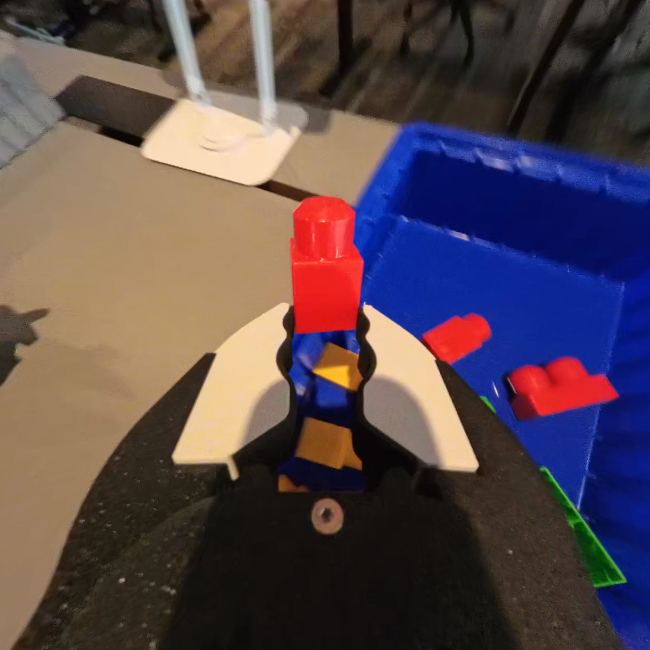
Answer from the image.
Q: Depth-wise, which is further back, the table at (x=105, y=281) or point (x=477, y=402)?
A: The table at (x=105, y=281)
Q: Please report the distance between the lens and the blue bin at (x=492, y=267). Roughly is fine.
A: 29 cm
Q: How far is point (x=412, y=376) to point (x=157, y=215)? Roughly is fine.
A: 43 cm
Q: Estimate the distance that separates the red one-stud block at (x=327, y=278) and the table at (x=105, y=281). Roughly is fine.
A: 36 cm
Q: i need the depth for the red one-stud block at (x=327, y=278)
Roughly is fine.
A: 12 cm
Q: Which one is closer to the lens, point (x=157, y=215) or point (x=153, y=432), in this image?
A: Point (x=153, y=432)
